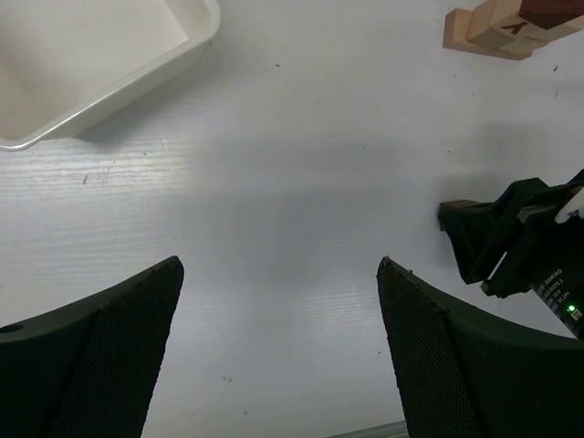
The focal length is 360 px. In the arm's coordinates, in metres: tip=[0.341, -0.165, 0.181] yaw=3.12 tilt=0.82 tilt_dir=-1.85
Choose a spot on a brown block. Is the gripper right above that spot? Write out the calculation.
Brown block: at (457, 26)
Going straight down, the gripper lands at: (235, 222)
Gap right in the picture ≈ 0.198 m
Gap up in the picture ≈ 0.175 m
Picture right, in the arm's axes = (cos(yaw), sin(yaw)) = (cos(3.12), sin(3.12)) = (-1.000, 0.022)
Picture up, in the arm's axes = (-sin(yaw), cos(yaw)) = (-0.022, -1.000)
Move = gap right × picture right + gap up × picture up = 0.198 × (-1.000, 0.022) + 0.175 × (-0.022, -1.000) = (-0.202, -0.171) m
Target = tip + move = (0.341, -0.165) + (-0.202, -0.171) = (0.139, -0.336) m
Distance to move = √((-0.202)² + (-0.171)²) = 0.265 m
Lined up (within 0.02 m)? 0.265 ≥ 0.02, so no
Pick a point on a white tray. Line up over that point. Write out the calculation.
White tray: at (78, 59)
Going straight down, the gripper lands at: (235, 222)
Gap right in the picture ≈ -0.116 m
Gap up in the picture ≈ 0.125 m
Picture right, in the arm's axes = (cos(yaw), sin(yaw)) = (cos(3.12), sin(3.12)) = (-1.000, 0.022)
Picture up, in the arm's axes = (-sin(yaw), cos(yaw)) = (-0.022, -1.000)
Move = gap right × picture right + gap up × picture up = -0.116 × (-1.000, 0.022) + 0.125 × (-0.022, -1.000) = (0.113, -0.128) m
Target = tip + move = (0.341, -0.165) + (0.113, -0.128) = (0.454, -0.293) m
Distance to move = √(0.113² + (-0.128)²) = 0.171 m
Lined up before the move (within 0.02 m)? 0.171 ≥ 0.02, so no
